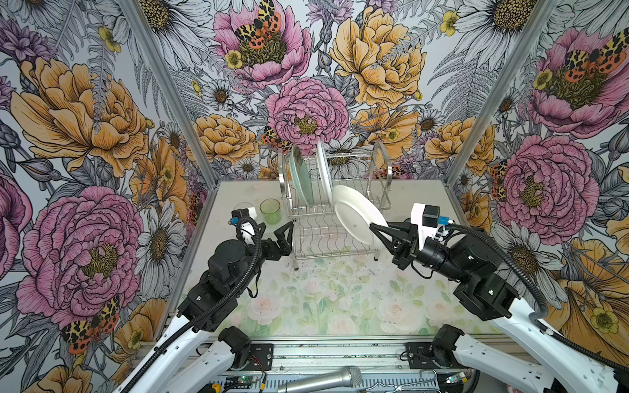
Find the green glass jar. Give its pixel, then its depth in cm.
(270, 208), 105.6 cm
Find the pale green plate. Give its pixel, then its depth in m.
(300, 175), 0.846 m
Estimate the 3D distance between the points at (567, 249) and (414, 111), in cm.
66.4
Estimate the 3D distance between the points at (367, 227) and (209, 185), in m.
0.984
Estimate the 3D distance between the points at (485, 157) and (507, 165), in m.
0.133
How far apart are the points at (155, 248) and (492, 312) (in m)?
0.961
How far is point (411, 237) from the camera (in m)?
0.497
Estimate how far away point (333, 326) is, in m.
0.815
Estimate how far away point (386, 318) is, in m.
0.830
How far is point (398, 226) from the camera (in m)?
0.519
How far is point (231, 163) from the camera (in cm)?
120.2
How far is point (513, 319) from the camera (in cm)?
43.7
